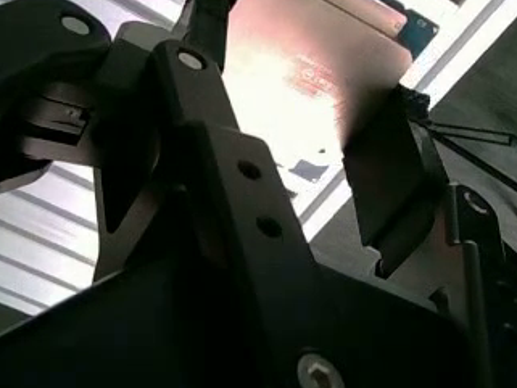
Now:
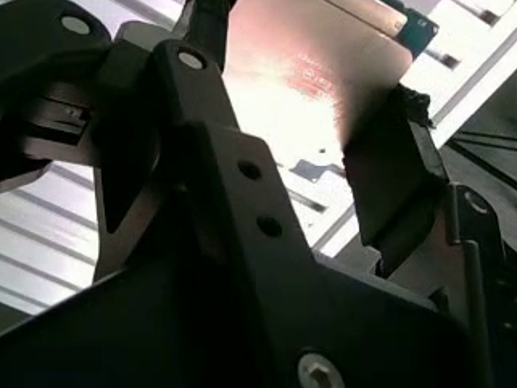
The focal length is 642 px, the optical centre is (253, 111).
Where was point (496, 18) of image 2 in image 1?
out of view
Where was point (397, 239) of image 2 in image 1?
on the gripper
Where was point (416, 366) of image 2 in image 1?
on the gripper
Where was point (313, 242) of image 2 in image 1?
hidden
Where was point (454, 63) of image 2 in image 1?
hidden
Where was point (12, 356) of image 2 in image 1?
on the gripper
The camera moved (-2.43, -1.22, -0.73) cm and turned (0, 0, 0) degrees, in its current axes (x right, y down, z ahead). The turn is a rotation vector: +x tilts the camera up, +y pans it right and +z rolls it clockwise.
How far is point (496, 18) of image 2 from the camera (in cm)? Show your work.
Same point in image 1: out of view, so can't triangulate
Depth ≈ 42.8 cm
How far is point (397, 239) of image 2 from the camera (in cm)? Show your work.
Same point in image 1: it moves with the camera, so can't triangulate
Depth ≈ 12.4 cm
